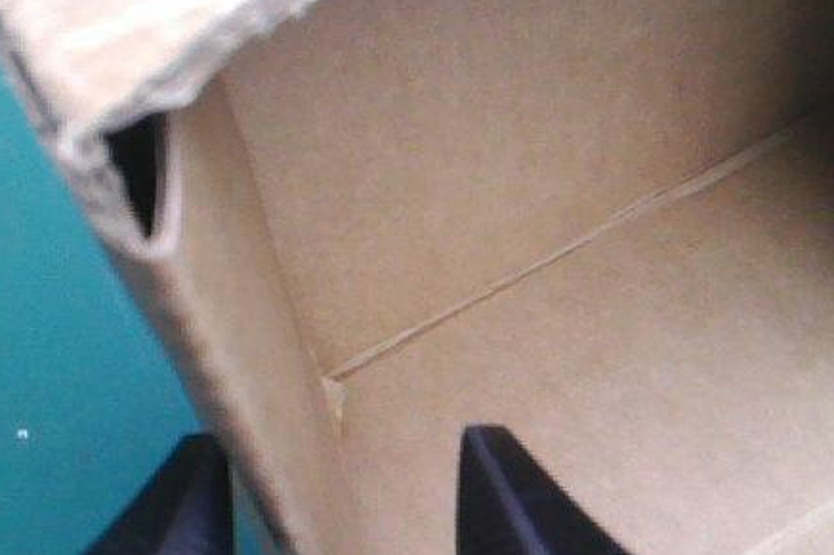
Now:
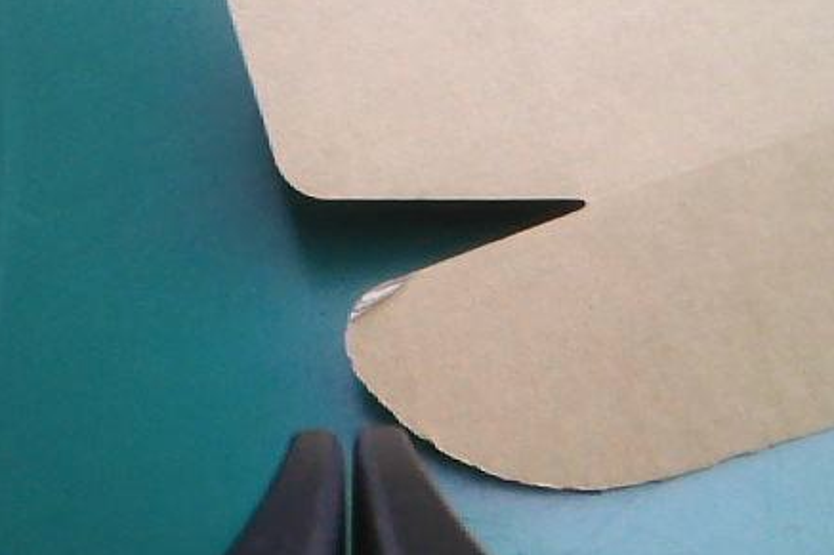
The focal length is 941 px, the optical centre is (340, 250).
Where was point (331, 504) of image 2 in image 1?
on the gripper
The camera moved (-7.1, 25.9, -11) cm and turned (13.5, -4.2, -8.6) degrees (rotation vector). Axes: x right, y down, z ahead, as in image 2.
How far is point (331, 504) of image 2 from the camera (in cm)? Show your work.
Same point in image 1: it moves with the camera, so can't triangulate
Depth ≈ 9.7 cm
